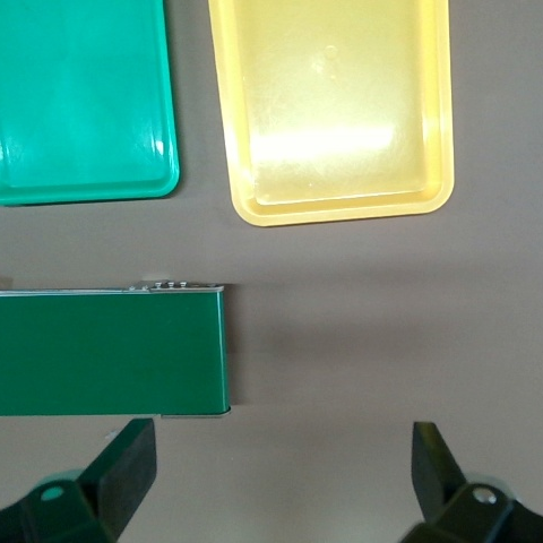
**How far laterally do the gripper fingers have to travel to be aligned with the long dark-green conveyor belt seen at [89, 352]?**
25.3 cm left

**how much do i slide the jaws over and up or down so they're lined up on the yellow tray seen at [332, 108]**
3.2 cm right; 21.5 cm up

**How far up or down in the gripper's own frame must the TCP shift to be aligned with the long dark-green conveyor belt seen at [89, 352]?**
7.3 cm down

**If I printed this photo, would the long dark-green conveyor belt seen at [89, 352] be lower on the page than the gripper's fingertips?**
no

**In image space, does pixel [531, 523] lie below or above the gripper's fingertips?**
below

